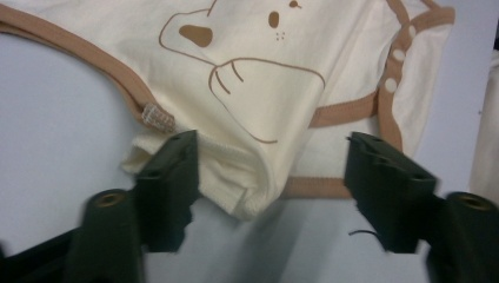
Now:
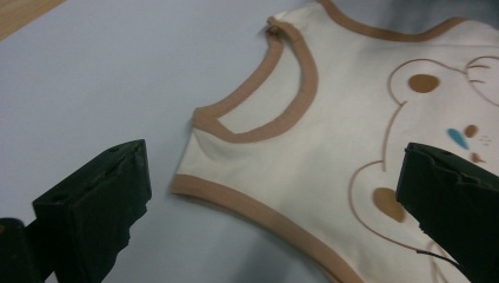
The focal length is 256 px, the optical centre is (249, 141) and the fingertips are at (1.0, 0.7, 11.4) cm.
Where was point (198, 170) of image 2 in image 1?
[11, 3]
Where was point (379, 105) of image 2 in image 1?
out of view
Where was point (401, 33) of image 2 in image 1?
out of view
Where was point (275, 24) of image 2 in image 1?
out of view
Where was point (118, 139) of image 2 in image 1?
out of view
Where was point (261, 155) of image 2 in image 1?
out of view
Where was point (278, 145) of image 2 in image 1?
out of view
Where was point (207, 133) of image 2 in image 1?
out of view
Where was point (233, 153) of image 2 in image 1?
out of view
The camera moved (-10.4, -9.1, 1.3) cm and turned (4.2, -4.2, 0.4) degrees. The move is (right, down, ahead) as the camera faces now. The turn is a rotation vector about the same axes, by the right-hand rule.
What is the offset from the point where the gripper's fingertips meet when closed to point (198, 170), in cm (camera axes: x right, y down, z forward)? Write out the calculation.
In image 1: (11, 3)
Lens distortion: small
Without the rotation = (11, 3) rotated by (-4.2, 4.2, -0.4) degrees = (50, 35)
Shift in x = 50 - 198 = -148 px
Pixels from centre = 50 - 249 = -199 px
Depth = (focal length × move right - pixels from centre × move ahead) / shift = (256 × (-10.4) - (-199) × 1.3) / (-148) = (-2662.4 - (-258.7)) / (-148) = -2403.7 / (-148) = 16.2 cm
Right of the camera = (x - centre x) × depth / focal length = (198 - 249) × 16.2 / 256 = -3.2 cm
Down from the camera = (y - centre y) × depth / focal length = (170 - 141) × 16.2 / 256 = 1.8 cm
From the fingertips = (right, down, depth) - fingertips = (-3.2, 1.8, 16.2) - (1.0, 0.7, 11.4) = (-4.2, 1.1, 4.8) cm
If I closed now, would that point be between the fingertips? no
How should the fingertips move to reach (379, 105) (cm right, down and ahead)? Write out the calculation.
In image 1: out of view, so can't triangulate
Depth ≈ 19.1 cm
Right of the camera = (x - centre x) × depth / focal length = (379 - 249) × 19.1 / 256 = 9.7 cm
Down from the camera = (y - centre y) × depth / focal length = (105 - 141) × 19.1 / 256 = -2.7 cm
From the fingertips = (right, down, depth) - fingertips = (9.7, -2.7, 19.1) - (1.0, 0.7, 11.4) = (8.7, -3.4, 7.7) cm
If I closed now, would that point be between the fingertips? no
